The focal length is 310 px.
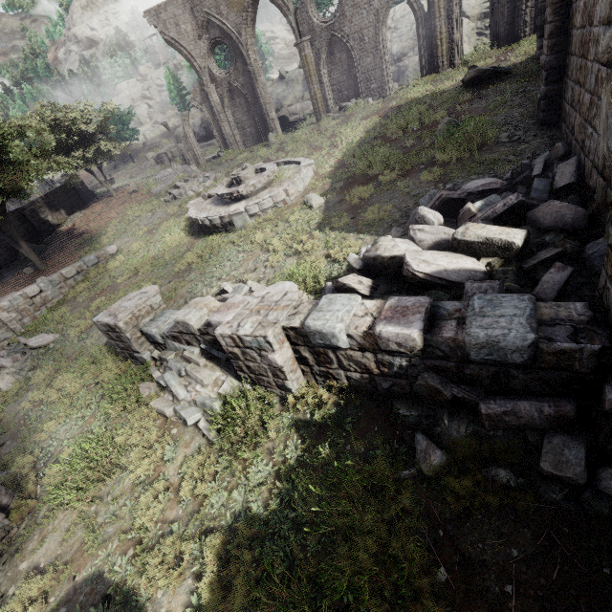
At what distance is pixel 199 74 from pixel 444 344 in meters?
27.4

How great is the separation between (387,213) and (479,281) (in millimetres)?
4863

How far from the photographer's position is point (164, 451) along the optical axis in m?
5.85

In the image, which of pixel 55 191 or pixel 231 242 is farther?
pixel 55 191

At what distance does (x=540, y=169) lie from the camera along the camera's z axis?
22.1 feet

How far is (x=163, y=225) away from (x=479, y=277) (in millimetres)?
16355

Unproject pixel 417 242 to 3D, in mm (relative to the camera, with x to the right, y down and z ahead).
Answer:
(2241, -1279, 6156)

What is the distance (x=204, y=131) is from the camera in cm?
4428

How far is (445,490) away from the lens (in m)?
3.76

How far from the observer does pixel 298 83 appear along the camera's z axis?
116 ft

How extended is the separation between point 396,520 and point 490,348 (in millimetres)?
2263

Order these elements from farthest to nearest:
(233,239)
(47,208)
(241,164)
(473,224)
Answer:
(47,208), (241,164), (233,239), (473,224)

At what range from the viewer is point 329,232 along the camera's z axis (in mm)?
9562

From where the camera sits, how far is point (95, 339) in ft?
34.3

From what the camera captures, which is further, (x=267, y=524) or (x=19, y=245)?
(x=19, y=245)

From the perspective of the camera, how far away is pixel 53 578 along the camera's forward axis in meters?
4.91

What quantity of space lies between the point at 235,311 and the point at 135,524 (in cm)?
388

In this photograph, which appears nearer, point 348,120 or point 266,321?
point 266,321

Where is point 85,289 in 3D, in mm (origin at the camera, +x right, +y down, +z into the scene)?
(-10276, -780, 14266)

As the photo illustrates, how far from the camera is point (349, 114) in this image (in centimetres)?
1939

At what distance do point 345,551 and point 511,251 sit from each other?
186 inches

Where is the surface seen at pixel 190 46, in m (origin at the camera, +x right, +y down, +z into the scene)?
(-8.15, -18.37, 21.66)

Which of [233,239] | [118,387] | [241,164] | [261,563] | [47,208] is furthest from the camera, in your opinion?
[47,208]
